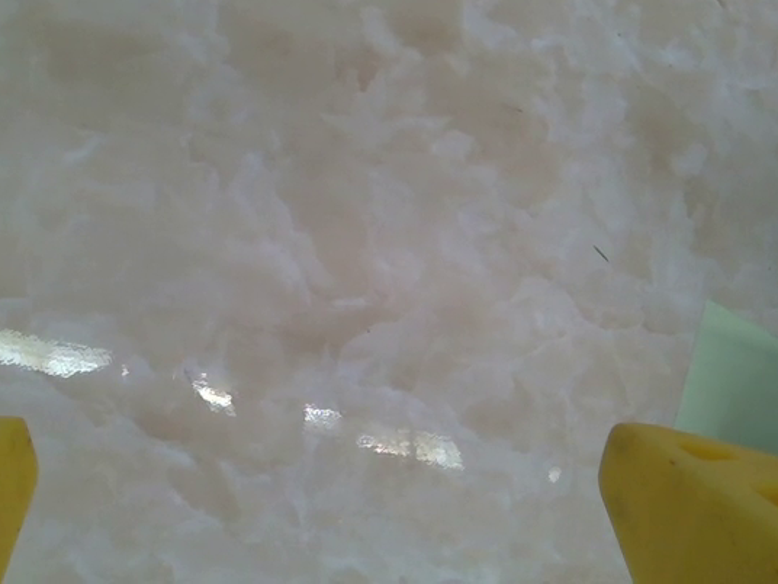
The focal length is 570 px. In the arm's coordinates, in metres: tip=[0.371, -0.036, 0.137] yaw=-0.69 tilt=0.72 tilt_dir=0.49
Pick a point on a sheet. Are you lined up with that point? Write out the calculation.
Sheet: at (738, 374)
Spot straight below the gripper: (213, 397)
Gap right in the picture ~ 0.249 m
Gap up in the picture ~ 0.007 m
Picture right, in the arm's axes = (cos(yaw), sin(yaw)) = (cos(-0.69), sin(-0.69)) = (0.771, -0.637)
Picture up, in the arm's axes = (-sin(yaw), cos(yaw)) = (0.637, 0.771)
Move = gap right * picture right + gap up * picture up = 0.249 * (0.771, -0.637) + 0.007 * (0.637, 0.771) = (0.196, -0.153) m
Target = tip + move = (0.371, -0.036) + (0.196, -0.153) = (0.567, -0.189) m
Distance to move = sqrt(0.196**2 + (-0.153)**2) = 0.249 m
Lined up (within 0.02 m)? 0.249 >= 0.02, so no
